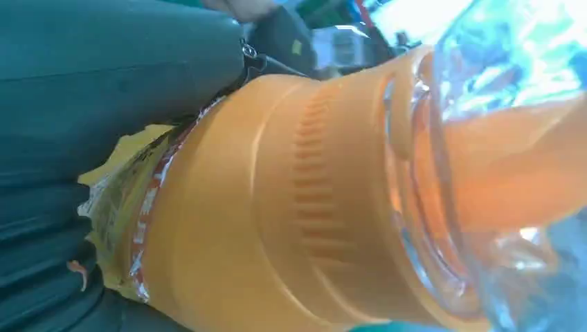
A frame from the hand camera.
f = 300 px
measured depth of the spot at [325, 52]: 40.9 inches.
